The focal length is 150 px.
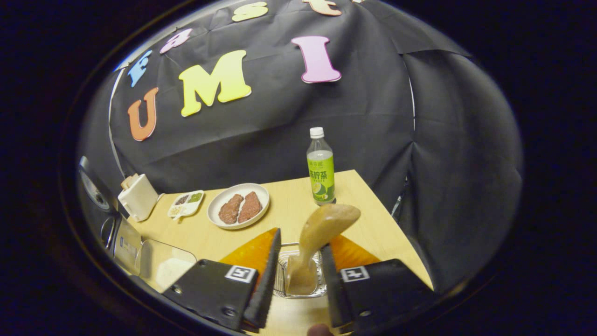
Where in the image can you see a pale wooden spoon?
(322, 228)

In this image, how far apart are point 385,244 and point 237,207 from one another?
40.1 cm

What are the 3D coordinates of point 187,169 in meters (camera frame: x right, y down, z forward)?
(-0.571, -0.011, 0.613)

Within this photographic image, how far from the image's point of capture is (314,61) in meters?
0.470

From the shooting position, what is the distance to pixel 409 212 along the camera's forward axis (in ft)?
2.373

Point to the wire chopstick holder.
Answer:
[282, 280]

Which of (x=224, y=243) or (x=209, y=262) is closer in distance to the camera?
(x=209, y=262)

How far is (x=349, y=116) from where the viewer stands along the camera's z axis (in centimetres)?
58.2

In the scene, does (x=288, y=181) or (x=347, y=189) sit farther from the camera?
(x=288, y=181)

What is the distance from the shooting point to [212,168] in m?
0.638

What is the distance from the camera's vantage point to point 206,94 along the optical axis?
1.615 feet

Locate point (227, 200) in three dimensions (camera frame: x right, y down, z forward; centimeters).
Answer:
(-23.7, 11.2, 44.8)

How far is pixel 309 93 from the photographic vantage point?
54.2 cm

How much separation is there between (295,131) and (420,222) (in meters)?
0.921

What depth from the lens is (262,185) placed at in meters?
0.524

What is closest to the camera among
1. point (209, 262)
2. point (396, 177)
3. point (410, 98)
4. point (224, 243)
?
point (209, 262)

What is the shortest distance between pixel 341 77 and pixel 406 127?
0.412 m

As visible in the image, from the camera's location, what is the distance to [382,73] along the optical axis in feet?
1.541

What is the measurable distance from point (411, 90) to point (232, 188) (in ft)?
3.141
